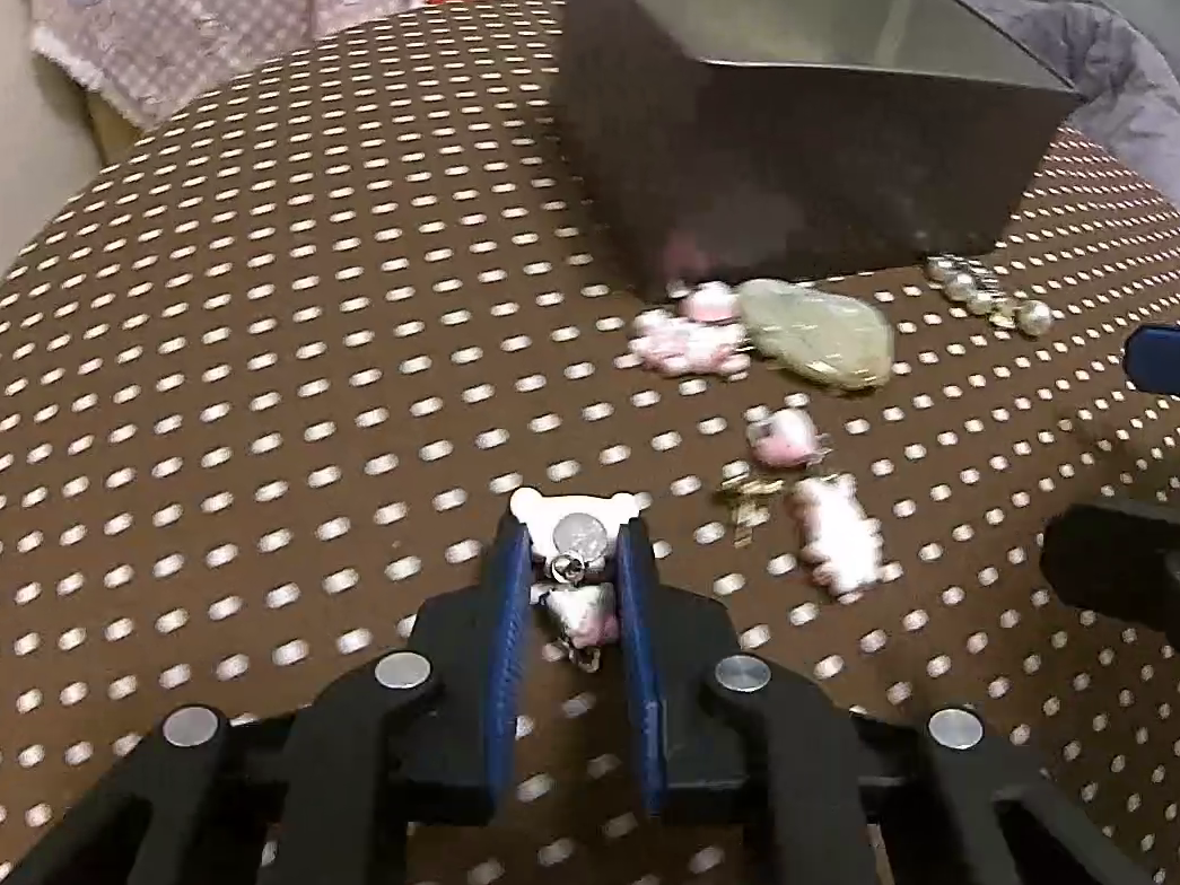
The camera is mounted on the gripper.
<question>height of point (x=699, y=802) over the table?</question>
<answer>around 4.3 centimeters</answer>
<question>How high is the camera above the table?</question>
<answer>around 12.1 centimeters</answer>
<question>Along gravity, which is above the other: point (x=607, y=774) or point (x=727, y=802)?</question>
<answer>point (x=727, y=802)</answer>
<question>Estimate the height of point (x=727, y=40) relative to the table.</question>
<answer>around 3.1 centimeters</answer>
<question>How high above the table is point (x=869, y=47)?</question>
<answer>around 3.3 centimeters</answer>
